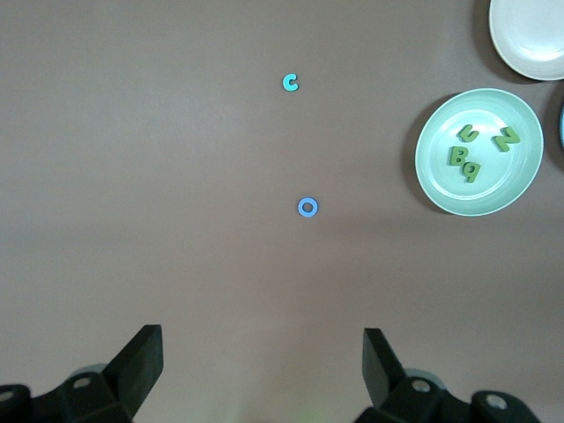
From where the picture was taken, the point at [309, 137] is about 56 cm away.
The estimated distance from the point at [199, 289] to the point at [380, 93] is 46 cm.
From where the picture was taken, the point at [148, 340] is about 13 cm away.
